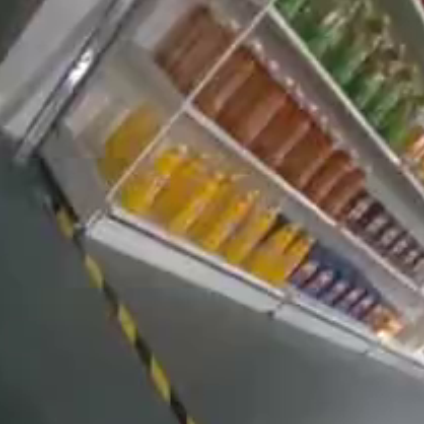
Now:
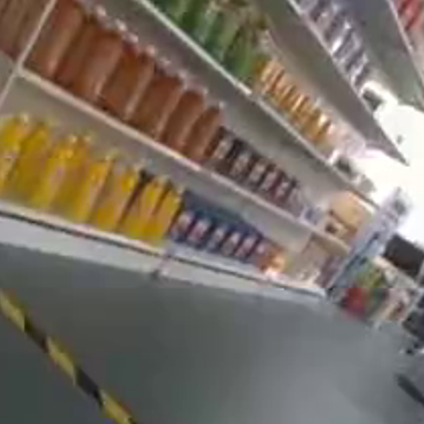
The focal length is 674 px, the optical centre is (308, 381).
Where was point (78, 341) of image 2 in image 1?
[178, 365]
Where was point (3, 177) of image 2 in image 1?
[150, 199]
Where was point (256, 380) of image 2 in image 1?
out of view
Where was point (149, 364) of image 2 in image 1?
[241, 401]
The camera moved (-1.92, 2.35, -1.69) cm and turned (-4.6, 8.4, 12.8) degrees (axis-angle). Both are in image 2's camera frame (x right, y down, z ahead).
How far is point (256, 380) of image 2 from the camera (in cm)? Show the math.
Match in image 1: out of view, so can't triangulate
Depth by eye ≈ 227.9 cm
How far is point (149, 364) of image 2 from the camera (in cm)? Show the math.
Match in image 1: (241, 401)
Lens distortion: small
With the camera's turn undone = (241, 401) rotated by (4.6, -8.4, -12.8) degrees = (140, 373)
Disparity in x = 140 - 149 = -9 px, too small to triangulate
Depth by eye ≈ 179.2 cm
